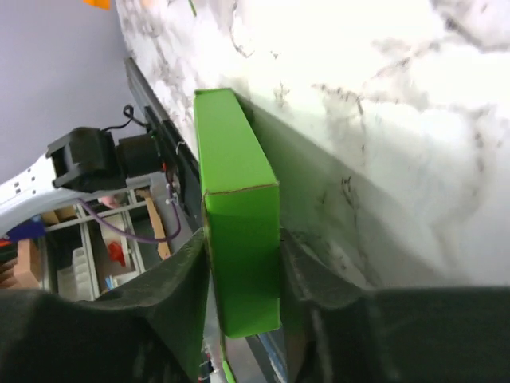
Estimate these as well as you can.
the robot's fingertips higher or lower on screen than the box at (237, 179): lower
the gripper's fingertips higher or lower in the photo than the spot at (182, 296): higher
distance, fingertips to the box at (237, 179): 5 centimeters
